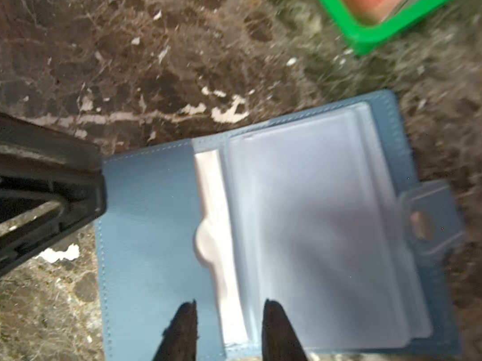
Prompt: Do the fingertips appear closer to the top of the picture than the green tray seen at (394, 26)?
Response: No

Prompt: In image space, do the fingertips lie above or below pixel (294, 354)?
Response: Above

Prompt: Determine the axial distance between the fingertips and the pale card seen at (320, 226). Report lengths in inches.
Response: 1.9 in

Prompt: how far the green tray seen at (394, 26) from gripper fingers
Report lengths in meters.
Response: 0.110 m

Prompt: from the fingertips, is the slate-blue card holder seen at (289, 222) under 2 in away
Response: No

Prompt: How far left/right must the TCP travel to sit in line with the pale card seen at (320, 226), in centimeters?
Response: Right 4.4 cm

